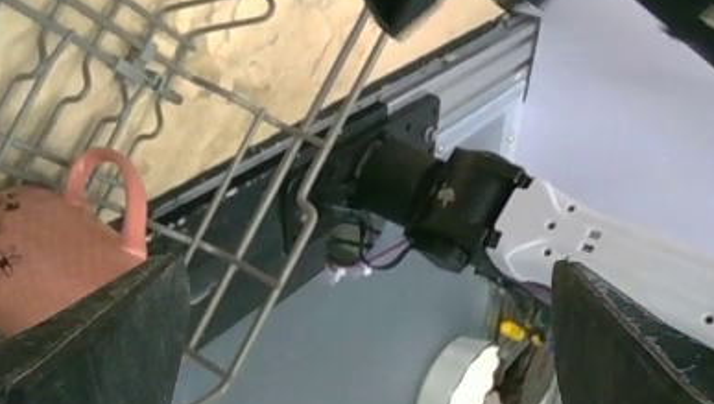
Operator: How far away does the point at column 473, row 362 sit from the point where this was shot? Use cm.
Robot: 97 cm
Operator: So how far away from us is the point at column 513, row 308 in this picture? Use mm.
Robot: 1151 mm
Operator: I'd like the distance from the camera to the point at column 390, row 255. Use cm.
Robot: 76 cm
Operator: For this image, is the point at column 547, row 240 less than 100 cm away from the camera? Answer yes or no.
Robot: yes
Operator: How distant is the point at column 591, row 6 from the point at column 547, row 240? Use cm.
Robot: 35 cm
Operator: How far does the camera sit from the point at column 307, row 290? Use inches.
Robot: 26 in
